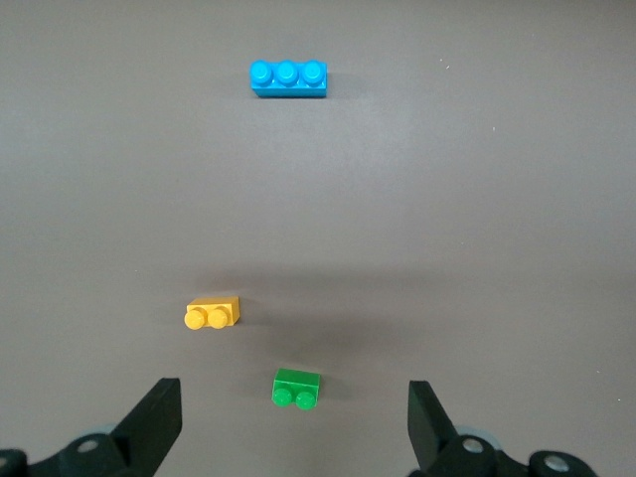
<question>Identify whether the yellow block is left or right of the gripper in the image.</question>
<answer>left</answer>
<question>Along the direction of approach, how far does the yellow block lie ahead of the tips (millimetres)? Number only.</question>
<answer>334</answer>
